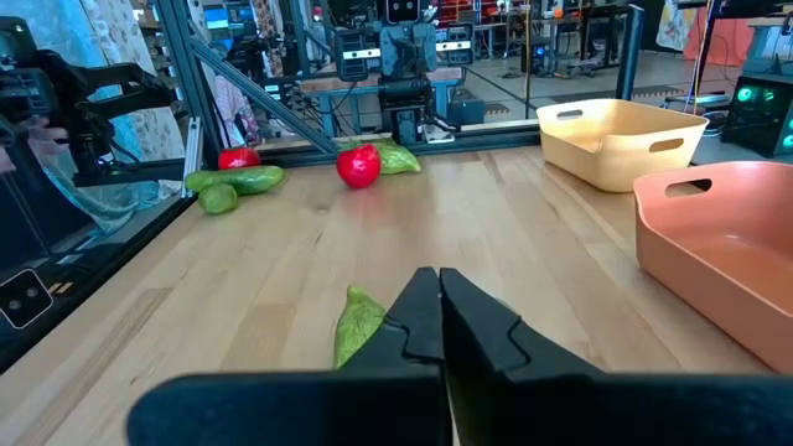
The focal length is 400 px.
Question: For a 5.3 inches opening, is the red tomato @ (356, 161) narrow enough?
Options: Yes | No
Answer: Yes

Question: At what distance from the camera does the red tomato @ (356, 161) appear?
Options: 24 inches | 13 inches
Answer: 24 inches

